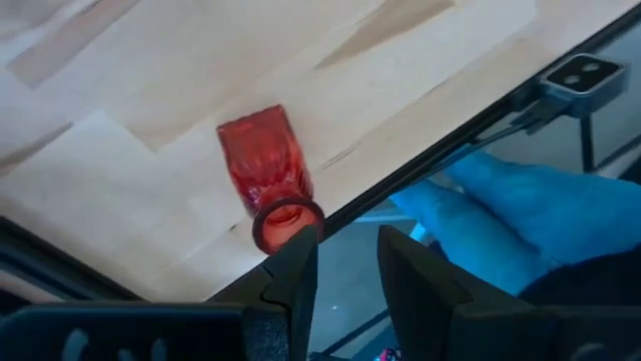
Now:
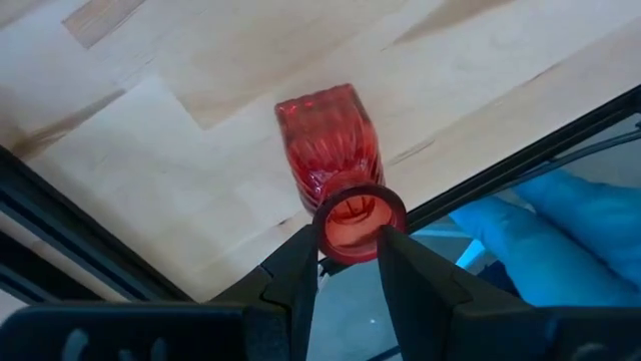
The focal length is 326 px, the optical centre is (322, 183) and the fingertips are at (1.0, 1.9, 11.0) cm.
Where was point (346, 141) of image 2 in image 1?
[276, 159]
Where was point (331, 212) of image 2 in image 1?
[266, 220]
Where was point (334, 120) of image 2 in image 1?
[266, 141]
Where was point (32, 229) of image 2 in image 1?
out of view
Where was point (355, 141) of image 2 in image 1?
[284, 159]
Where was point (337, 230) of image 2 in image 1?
[274, 232]
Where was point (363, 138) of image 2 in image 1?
[290, 156]
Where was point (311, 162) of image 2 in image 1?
[249, 179]
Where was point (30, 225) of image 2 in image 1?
out of view
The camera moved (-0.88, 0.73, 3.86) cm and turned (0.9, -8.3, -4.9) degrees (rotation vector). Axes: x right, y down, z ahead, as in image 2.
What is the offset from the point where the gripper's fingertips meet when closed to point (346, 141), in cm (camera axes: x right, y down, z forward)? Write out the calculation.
In image 1: (276, 159)
Lens distortion: small
Corrected for the turn = (276, 159) rotated by (-0.9, 8.3, 4.9) degrees = (325, 163)
Disparity in y = 163 - 141 = 22 px
Pixels from centre = 163 - 183 = -20 px
Depth = (focal length × move down - pixels from centre × move ahead) / disparity = (326 × 0.73 - (-20) × 3.86) / 22 = (237.98 - (-77.2)) / 22 = 315.18 / 22 = 14.3 cm
Right of the camera = (x - centre x) × depth / focal length = (346 - 322) × 14.3 / 326 = 1.1 cm
Down from the camera = (y - centre y) × depth / focal length = (141 - 183) × 14.3 / 326 = -1.8 cm
Offset = (right, down, depth) - fingertips = (1.1, -1.8, 14.3) - (1.0, 1.9, 11.0) = (0.1, -3.7, 3.3) cm
Between the fingers? no
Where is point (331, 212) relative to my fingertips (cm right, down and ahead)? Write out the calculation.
In image 1: (266, 220)
Lens distortion: small
Corrected for the turn = (266, 220) rotated by (-0.9, 8.3, 4.9) degrees = (311, 222)
Disparity in x = 311 - 331 = -20 px
Pixels from centre = 311 - 322 = -11 px
Depth = (focal length × move right - pixels from centre × move ahead) / disparity = (326 × (-0.88) - (-11) × 3.86) / (-20) = (-286.88 - (-42.46)) / (-20) = -244.42 / (-20) = 12.2 cm
Right of the camera = (x - centre x) × depth / focal length = (331 - 322) × 12.2 / 326 = 0.3 cm
Down from the camera = (y - centre y) × depth / focal length = (212 - 183) × 12.2 / 326 = 1.1 cm
Offset = (right, down, depth) - fingertips = (0.3, 1.1, 12.2) - (1.0, 1.9, 11.0) = (-0.7, -0.8, 1.2) cm
Between the fingers? maybe
